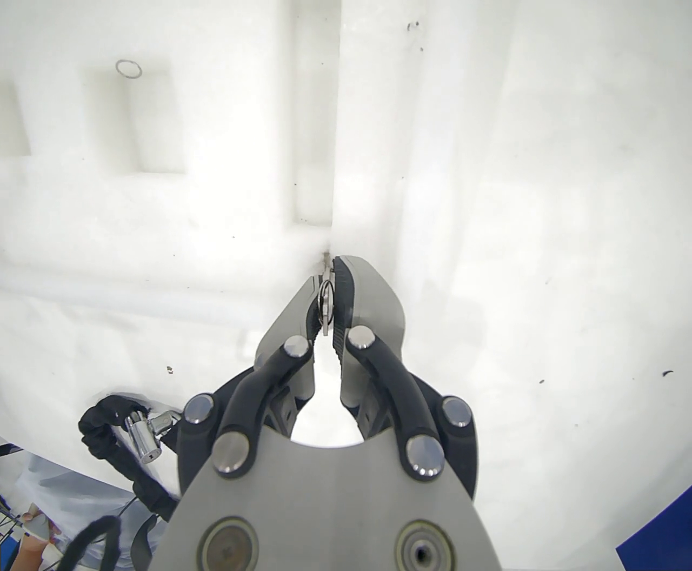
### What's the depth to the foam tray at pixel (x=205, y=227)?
~140 millimeters

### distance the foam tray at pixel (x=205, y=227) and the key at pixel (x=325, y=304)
~82 millimeters

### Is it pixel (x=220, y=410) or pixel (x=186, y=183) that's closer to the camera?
Pixel (x=220, y=410)

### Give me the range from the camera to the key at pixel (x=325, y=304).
~111 millimeters

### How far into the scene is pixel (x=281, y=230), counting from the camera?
~135 millimeters

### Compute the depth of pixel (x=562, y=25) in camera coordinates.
~103 millimeters

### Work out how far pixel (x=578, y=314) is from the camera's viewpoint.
~158 millimeters

